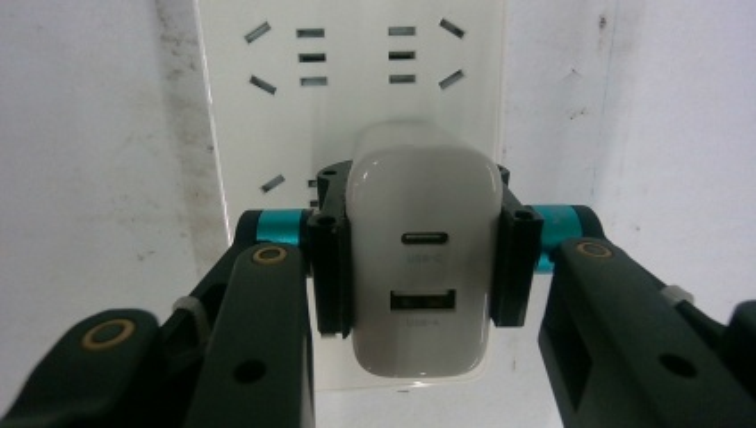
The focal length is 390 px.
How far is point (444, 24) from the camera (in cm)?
10.4
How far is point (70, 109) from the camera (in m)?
0.13
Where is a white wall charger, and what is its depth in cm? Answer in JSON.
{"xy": [423, 184], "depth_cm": 8.5}
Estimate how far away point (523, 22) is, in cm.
13.3
